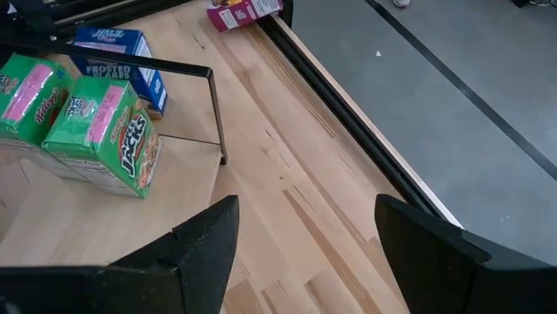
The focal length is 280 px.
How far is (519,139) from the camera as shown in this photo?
1503mm

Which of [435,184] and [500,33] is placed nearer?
[435,184]

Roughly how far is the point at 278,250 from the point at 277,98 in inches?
9.11

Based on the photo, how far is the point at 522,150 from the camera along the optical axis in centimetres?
147.2

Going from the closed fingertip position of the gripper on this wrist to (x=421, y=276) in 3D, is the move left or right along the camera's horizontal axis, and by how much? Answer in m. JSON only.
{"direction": "right", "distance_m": 0.027}

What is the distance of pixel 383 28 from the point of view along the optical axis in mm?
1766

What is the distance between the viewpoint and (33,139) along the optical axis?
233 mm

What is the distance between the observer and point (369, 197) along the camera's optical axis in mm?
398

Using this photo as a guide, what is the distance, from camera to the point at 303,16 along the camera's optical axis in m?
1.749

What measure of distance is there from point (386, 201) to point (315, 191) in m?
0.301

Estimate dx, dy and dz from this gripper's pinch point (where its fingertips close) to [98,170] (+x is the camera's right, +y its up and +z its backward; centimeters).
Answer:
(-17.1, 0.7, -13.4)

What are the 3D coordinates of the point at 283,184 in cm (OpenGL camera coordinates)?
(-0.1, -3.7, -39.5)

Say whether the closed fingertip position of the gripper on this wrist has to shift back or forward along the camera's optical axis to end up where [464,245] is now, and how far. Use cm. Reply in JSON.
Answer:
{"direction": "back", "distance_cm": 4.3}

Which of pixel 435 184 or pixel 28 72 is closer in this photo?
pixel 28 72

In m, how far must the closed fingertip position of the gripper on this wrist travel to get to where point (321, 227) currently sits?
0.279

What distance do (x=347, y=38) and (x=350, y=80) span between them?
0.317 m

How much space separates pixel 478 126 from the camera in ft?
4.963

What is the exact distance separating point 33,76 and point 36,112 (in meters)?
0.030

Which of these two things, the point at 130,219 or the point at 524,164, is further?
the point at 524,164

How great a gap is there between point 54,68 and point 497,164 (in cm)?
174.8

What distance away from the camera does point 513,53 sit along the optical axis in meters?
1.776

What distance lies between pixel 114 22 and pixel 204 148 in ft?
1.053

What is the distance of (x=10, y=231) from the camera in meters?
0.296

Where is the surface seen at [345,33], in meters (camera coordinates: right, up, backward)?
(0.371, 0.749, -1.714)

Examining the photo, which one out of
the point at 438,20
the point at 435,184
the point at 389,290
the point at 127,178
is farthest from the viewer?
the point at 438,20

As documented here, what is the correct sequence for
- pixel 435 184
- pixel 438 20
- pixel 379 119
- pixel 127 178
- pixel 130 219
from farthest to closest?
pixel 438 20, pixel 379 119, pixel 435 184, pixel 130 219, pixel 127 178

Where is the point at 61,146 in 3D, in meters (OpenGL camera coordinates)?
(-0.169, 0.008, -0.214)
